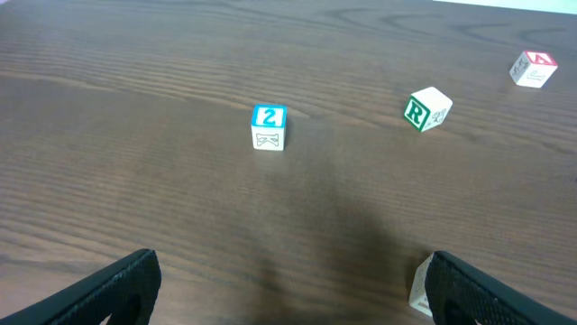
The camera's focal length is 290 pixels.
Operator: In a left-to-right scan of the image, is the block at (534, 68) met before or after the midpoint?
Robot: after
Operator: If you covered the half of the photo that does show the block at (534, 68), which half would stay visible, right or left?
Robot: left
